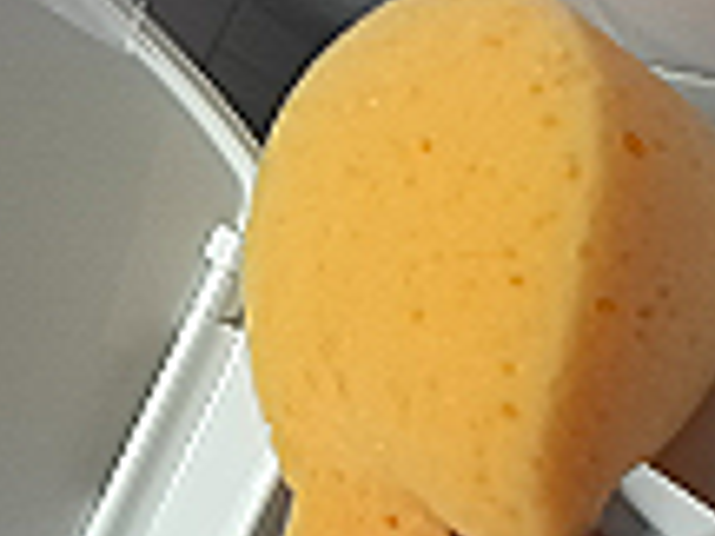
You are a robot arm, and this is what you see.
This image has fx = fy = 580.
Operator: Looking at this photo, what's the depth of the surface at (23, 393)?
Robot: It's roughly 27.9 centimetres from the lens.
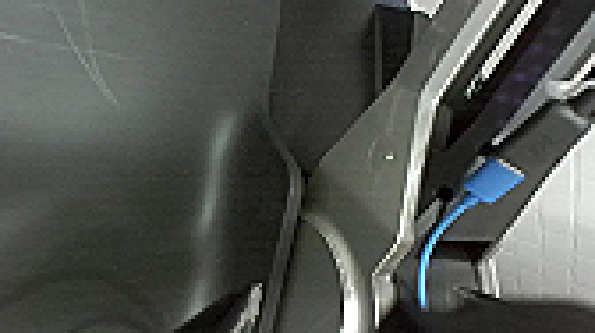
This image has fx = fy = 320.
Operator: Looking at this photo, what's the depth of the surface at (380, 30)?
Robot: It's roughly 40.1 centimetres from the lens.
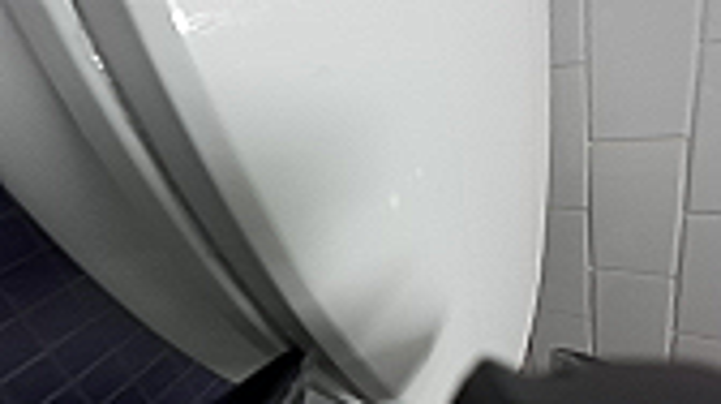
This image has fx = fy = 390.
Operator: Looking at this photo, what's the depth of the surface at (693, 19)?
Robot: It's roughly 32.3 centimetres from the lens.
